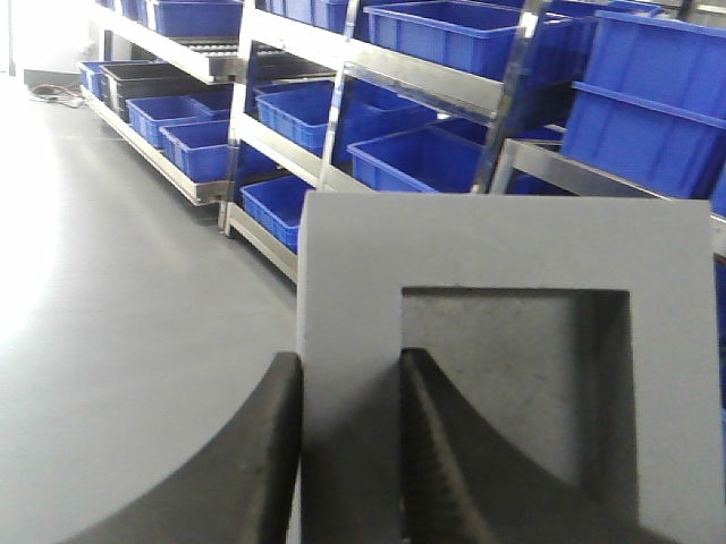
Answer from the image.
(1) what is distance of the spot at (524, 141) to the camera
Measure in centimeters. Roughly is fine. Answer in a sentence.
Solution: Measured from the camera, the spot at (524, 141) is 131 cm away.
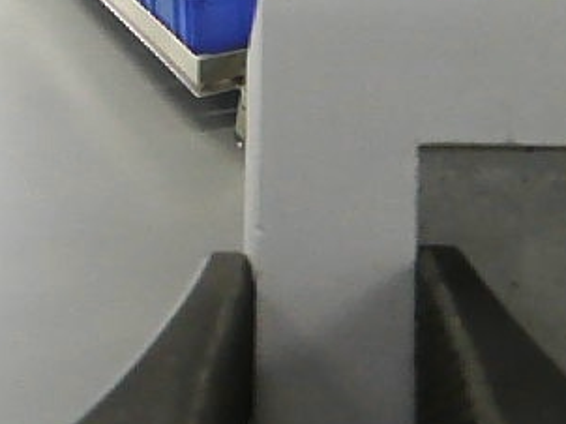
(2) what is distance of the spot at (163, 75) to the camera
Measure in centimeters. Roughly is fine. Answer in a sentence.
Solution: Measured from the camera, the spot at (163, 75) is 248 cm away.
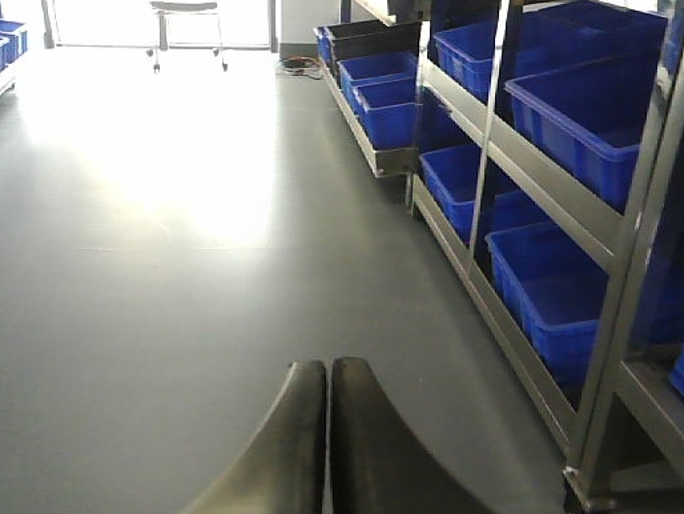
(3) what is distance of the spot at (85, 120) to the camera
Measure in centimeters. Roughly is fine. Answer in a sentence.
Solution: Measured from the camera, the spot at (85, 120) is 347 cm away.
